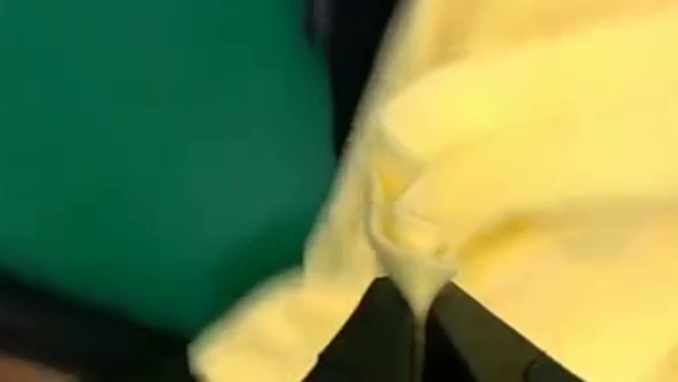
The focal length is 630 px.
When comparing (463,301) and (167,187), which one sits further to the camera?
(167,187)

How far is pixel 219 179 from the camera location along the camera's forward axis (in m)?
0.197

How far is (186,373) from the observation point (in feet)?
0.667

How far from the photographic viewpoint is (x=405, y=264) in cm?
10.4

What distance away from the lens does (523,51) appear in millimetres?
167

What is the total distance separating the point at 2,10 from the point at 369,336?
0.506ft

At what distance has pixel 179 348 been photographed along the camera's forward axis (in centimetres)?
21.6

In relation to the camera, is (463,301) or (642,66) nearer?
(463,301)

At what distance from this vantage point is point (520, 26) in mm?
167

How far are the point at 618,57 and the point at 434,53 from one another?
0.050 metres

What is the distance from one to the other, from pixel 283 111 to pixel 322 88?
0.045ft

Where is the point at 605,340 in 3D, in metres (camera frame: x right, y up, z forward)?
(0.082, -0.046, 0.191)

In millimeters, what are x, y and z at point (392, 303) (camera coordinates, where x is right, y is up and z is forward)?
(8, -16, 90)

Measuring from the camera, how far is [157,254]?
0.672 ft

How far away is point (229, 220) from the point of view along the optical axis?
20.2 cm

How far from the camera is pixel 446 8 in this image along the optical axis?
0.536 feet

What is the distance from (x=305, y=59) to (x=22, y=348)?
0.133 meters

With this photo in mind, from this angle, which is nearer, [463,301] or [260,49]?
[463,301]

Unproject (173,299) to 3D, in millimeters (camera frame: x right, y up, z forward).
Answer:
(-56, -37, 211)

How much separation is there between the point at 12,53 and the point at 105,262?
0.228ft

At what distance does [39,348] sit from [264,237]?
84mm
